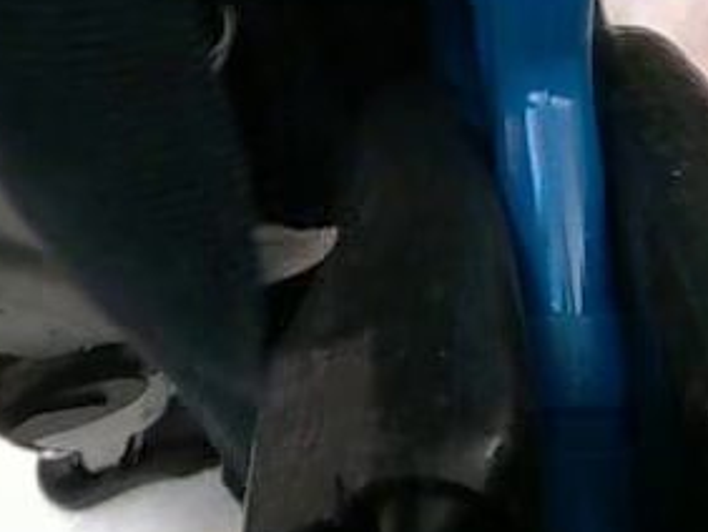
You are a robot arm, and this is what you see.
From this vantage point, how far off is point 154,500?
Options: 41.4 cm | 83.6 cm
83.6 cm
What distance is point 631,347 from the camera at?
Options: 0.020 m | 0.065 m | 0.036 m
0.065 m
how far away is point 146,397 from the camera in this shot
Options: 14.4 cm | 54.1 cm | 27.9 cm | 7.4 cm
54.1 cm
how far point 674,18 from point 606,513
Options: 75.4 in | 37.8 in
37.8 in
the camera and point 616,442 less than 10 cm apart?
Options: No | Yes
Yes
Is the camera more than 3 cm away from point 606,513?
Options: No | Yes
Yes
